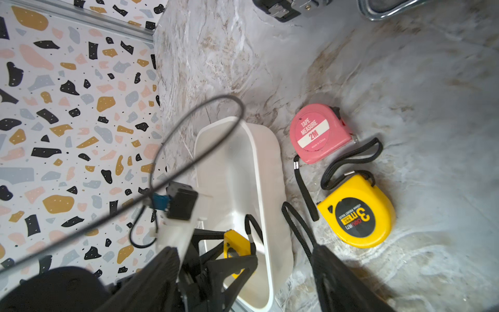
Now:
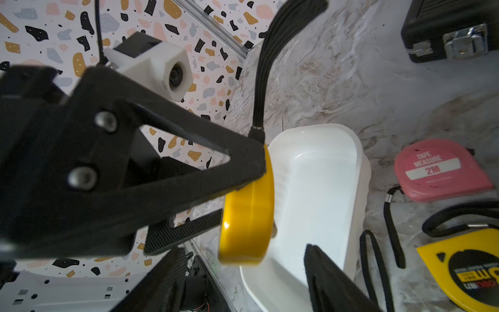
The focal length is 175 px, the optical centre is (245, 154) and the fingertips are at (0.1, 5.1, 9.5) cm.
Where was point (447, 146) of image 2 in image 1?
[318, 110]
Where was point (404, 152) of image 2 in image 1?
[293, 122]
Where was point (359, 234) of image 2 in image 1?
[280, 206]
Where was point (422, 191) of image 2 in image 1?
[311, 155]
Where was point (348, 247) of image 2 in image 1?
[267, 223]
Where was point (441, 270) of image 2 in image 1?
[332, 219]
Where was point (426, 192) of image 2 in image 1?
[314, 155]
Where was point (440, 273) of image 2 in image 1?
[331, 222]
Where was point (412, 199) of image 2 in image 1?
[308, 163]
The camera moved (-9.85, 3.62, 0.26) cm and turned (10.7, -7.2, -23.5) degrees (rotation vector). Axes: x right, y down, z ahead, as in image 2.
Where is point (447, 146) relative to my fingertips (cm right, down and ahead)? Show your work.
In image 1: (318, 110)
Lens distortion: small
Without the rotation = (318, 110) rotated by (-10.7, 7.2, 23.5) degrees = (349, 180)
Shift in x = 349 - 447 = -98 px
Pixels from centre = 349 - 245 = 104 px
Depth = (focal length · move right - pixels from centre · move ahead) / shift = (175 · (-9.85) - 104 · 0.26) / (-98) = (-1723.75 - 27.04) / (-98) = -1750.79 / (-98) = 17.9 cm
Right of the camera = (x - centre x) · depth / focal length = (447 - 245) · 17.9 / 175 = 20.7 cm
Down from the camera = (y - centre y) · depth / focal length = (146 - 154) · 17.9 / 175 = -0.8 cm
Offset = (right, down, depth) - fingertips = (20.7, -0.8, 17.9) - (0.1, 5.1, 9.5) = (20.6, -5.9, 8.4) cm
Would closing now pinch that exact spot? no
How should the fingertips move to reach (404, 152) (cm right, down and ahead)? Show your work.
In image 1: (293, 122)
Lens distortion: small
Without the rotation = (293, 122) rotated by (-10.7, 7.2, 23.5) degrees = (319, 181)
Shift in x = 319 - 404 = -85 px
Pixels from centre = 319 - 245 = 74 px
Depth = (focal length · move right - pixels from centre · move ahead) / shift = (175 · (-9.85) - 74 · 0.26) / (-85) = (-1723.75 - 19.24) / (-85) = -1742.99 / (-85) = 20.5 cm
Right of the camera = (x - centre x) · depth / focal length = (404 - 245) · 20.5 / 175 = 18.6 cm
Down from the camera = (y - centre y) · depth / focal length = (152 - 154) · 20.5 / 175 = -0.2 cm
Offset = (right, down, depth) - fingertips = (18.6, -0.2, 20.5) - (0.1, 5.1, 9.5) = (18.5, -5.3, 11.0) cm
Would closing now pinch that exact spot? no
